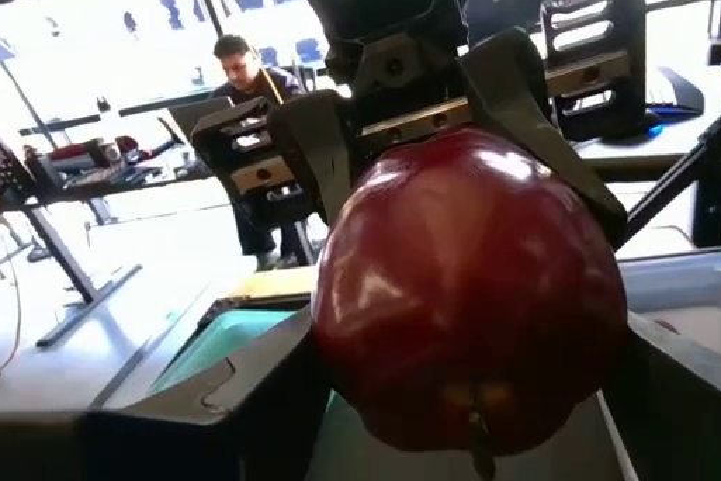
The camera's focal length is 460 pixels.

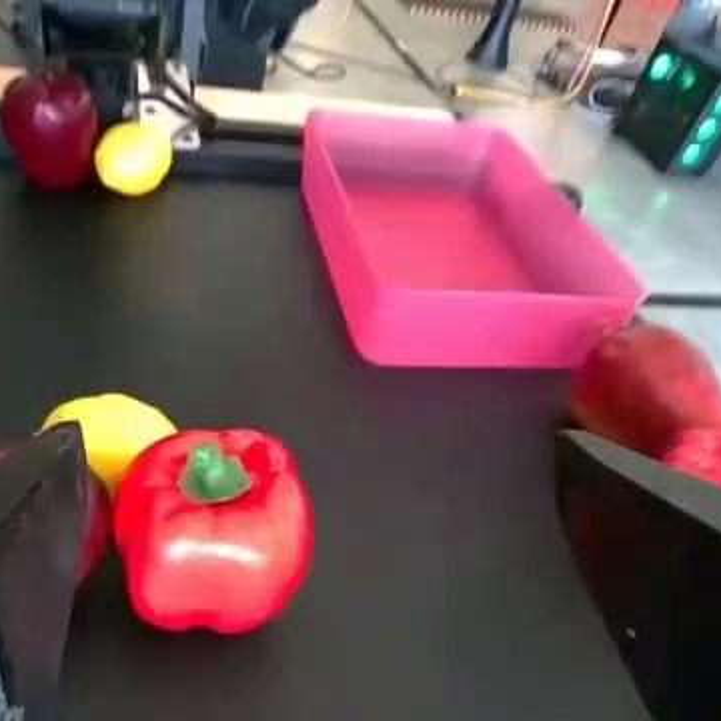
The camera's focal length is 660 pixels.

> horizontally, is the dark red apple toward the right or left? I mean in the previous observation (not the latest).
right
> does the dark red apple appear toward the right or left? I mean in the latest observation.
left
